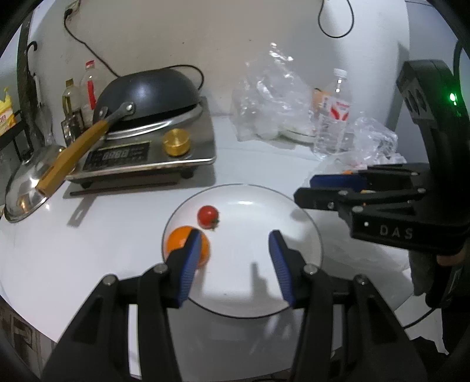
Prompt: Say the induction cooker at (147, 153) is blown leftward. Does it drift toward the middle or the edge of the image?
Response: the edge

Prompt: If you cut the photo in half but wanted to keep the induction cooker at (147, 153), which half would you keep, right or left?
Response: left

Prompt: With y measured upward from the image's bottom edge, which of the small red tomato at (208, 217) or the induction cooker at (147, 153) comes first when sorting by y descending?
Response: the induction cooker

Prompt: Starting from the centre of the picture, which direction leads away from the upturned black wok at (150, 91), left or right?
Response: right

